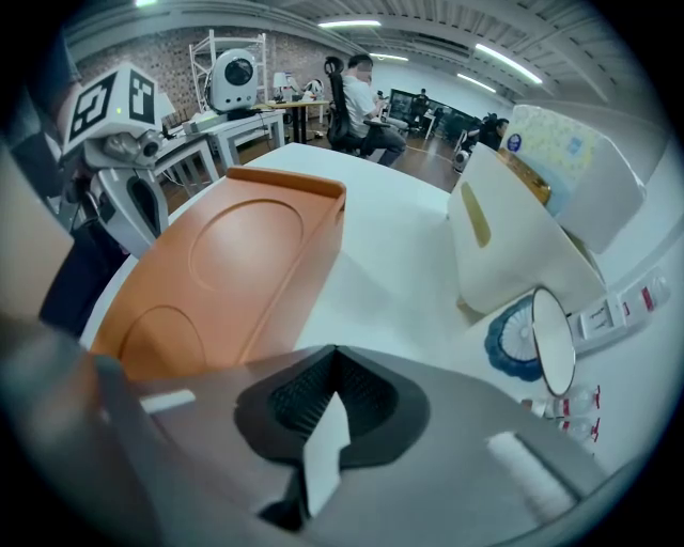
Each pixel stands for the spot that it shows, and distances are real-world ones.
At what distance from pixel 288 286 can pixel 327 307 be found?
0.066m

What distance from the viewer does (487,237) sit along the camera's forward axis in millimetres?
117

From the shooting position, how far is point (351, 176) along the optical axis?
29.2cm

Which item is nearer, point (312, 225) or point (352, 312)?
point (312, 225)

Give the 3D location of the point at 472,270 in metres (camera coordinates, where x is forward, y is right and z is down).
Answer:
(0.132, 0.129, 0.003)

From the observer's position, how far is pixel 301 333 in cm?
14.2

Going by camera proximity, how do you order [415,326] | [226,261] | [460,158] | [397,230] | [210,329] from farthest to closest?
[460,158]
[397,230]
[415,326]
[226,261]
[210,329]

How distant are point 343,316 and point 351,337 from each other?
0.068 ft

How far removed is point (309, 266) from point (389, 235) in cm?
13.7

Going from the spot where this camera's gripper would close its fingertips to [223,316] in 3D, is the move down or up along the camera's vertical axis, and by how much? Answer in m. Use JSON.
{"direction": "up", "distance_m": 0.026}

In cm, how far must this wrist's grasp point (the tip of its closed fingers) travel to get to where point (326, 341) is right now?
3.8

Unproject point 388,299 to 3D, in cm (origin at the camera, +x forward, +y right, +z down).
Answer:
(16.6, 5.1, 3.4)

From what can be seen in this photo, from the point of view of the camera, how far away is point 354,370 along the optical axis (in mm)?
83

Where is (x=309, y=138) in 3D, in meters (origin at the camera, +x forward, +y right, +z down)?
(2.369, -0.539, -2.283)

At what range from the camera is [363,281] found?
176 millimetres

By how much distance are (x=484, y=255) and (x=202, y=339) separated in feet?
0.717

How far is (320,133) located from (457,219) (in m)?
3.369

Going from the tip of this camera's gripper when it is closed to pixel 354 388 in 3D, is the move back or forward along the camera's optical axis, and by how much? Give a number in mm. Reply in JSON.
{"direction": "back", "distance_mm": 24}

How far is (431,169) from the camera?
2112 millimetres

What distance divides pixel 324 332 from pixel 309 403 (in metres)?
0.072

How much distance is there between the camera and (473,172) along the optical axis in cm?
15.4

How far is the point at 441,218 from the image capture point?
24.8cm

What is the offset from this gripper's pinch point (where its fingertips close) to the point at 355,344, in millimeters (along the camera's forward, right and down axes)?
(34, 21, 18)

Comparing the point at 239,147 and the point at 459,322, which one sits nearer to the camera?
the point at 459,322

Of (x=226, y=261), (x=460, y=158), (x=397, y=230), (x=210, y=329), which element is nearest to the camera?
(x=210, y=329)

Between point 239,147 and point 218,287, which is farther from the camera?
point 239,147

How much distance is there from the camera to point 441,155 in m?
2.616
